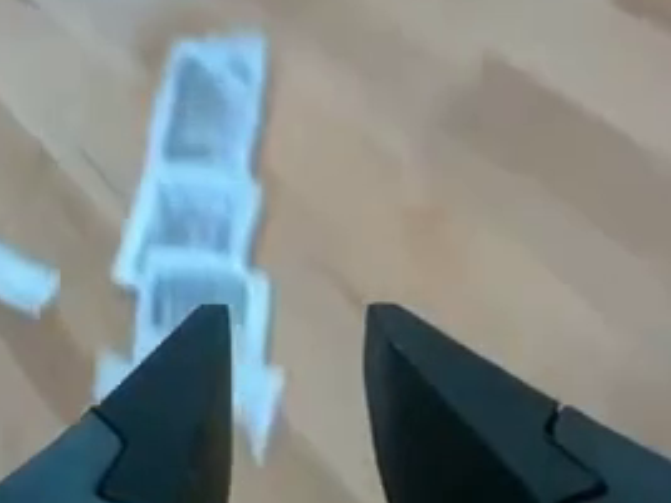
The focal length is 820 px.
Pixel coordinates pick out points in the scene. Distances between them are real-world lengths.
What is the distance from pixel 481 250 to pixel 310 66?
0.301 feet

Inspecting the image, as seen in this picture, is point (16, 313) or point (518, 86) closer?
point (518, 86)

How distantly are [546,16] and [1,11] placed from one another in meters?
0.258

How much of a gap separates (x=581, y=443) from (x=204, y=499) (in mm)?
33

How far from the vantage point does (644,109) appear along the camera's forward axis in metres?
0.239

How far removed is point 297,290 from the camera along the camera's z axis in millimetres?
279

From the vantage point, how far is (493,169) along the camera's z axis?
0.256m

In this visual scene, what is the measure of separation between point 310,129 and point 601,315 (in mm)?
113

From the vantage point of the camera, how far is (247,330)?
28.2cm

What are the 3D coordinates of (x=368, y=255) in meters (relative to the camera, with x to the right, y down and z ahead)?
(0.010, 0.001, 0.269)

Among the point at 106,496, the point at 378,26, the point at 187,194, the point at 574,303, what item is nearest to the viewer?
the point at 106,496

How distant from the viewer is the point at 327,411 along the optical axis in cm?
26.7

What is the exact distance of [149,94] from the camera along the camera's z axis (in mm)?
324

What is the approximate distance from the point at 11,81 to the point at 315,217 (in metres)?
0.178

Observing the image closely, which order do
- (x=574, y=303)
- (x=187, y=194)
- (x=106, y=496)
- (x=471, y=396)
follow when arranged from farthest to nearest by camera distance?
(x=187, y=194), (x=574, y=303), (x=471, y=396), (x=106, y=496)

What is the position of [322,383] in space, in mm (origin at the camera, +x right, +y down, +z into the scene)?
(-5, 42, 269)

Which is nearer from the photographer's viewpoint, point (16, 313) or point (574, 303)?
point (574, 303)

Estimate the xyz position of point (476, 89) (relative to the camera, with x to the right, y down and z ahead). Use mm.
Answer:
(43, -51, 263)

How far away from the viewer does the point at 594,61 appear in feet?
0.814

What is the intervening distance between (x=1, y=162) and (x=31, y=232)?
0.042 m

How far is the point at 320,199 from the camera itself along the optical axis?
281mm

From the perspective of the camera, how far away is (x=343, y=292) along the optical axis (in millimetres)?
272

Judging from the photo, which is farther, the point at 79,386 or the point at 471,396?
the point at 79,386
